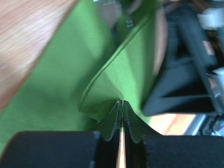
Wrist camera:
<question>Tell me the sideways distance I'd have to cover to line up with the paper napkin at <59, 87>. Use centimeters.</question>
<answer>Left: 5.2 cm.</answer>
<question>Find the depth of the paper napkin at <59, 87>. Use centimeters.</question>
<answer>12.4 cm.</answer>
